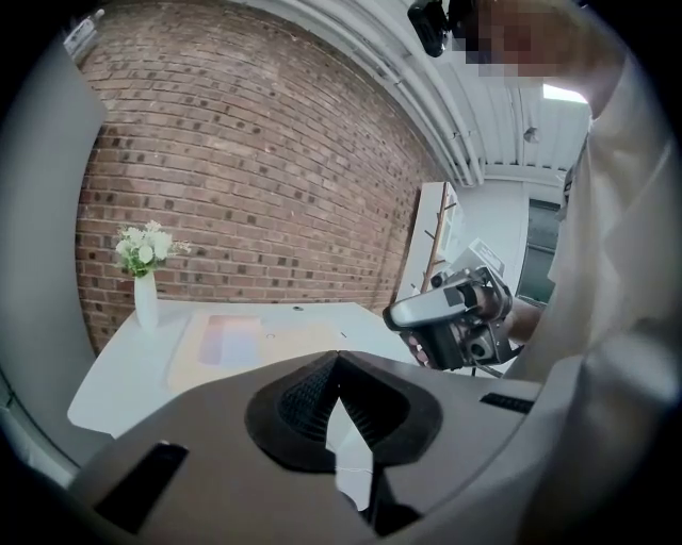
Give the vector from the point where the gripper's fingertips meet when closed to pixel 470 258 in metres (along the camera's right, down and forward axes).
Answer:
(0.151, -0.071, 0.051)

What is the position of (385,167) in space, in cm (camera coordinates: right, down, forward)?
(36.2, -82.0, 109.1)

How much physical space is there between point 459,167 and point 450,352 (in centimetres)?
270.7

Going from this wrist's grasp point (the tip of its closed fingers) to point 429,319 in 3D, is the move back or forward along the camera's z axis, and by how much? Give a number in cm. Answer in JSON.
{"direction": "forward", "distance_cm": 2.4}

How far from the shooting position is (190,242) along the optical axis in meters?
0.532

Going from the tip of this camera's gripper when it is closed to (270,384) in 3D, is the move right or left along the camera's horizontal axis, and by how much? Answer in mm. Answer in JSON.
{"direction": "left", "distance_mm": 40}

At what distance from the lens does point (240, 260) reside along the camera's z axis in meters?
0.685

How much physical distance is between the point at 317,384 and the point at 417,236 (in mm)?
1550

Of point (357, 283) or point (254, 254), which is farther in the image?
point (357, 283)

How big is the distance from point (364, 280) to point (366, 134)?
42.63 inches

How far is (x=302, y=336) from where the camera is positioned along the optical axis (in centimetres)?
58.5

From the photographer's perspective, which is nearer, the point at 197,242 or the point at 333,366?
the point at 333,366

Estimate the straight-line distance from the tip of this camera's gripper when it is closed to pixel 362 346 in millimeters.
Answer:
557

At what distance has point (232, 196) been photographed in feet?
1.945

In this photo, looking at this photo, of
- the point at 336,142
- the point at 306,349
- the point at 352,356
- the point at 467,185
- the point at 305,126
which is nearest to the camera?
the point at 352,356

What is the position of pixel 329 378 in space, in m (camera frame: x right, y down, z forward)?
(-0.006, 0.068, 0.093)

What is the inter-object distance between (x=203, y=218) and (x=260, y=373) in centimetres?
76.4

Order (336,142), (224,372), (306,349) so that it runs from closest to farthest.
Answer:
(224,372)
(306,349)
(336,142)

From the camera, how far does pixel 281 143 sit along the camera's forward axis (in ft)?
2.099

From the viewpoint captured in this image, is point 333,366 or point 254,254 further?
point 254,254

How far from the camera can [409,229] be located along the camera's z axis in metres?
1.475

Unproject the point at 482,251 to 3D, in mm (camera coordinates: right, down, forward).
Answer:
(183, -27, 164)

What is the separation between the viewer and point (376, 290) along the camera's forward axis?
1.371 metres

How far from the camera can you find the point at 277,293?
841 mm

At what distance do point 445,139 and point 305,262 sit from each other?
209.0 centimetres

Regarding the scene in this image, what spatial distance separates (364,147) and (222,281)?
1193 mm

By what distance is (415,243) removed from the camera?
1.392m
